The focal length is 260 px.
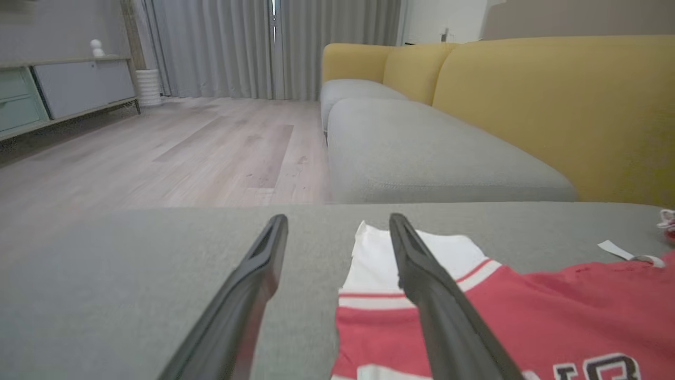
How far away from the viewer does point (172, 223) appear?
1.103ft

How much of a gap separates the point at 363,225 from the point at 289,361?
0.602ft

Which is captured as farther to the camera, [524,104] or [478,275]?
[524,104]

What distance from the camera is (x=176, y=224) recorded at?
333 millimetres

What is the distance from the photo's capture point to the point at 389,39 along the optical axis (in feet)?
10.555

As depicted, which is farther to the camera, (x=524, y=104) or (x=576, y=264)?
(x=524, y=104)

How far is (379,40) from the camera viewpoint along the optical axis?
3208 mm

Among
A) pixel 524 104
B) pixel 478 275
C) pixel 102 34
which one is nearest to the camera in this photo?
pixel 478 275

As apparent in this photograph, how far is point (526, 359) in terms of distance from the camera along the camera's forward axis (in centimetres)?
17.7

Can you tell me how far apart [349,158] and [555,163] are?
1.907 feet

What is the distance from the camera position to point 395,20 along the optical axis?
3.127 meters

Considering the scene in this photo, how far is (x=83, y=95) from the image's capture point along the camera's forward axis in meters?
1.735

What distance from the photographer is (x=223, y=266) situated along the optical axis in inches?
10.12

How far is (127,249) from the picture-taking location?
283 millimetres

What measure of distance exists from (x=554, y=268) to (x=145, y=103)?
11.175ft

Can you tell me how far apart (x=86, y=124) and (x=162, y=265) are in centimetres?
266.2

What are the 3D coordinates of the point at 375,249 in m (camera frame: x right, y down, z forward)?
(0.042, 0.053, 0.281)

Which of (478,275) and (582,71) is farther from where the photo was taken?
(582,71)

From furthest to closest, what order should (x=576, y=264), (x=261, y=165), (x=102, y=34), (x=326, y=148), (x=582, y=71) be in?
(x=102, y=34) → (x=326, y=148) → (x=261, y=165) → (x=582, y=71) → (x=576, y=264)

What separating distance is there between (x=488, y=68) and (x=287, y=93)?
9.371 feet

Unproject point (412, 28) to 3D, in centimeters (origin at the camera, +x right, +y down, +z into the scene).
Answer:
(79.5, -181.8, 266.6)

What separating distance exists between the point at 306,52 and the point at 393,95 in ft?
6.794

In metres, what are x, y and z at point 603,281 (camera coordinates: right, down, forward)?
(0.255, 0.077, 0.234)
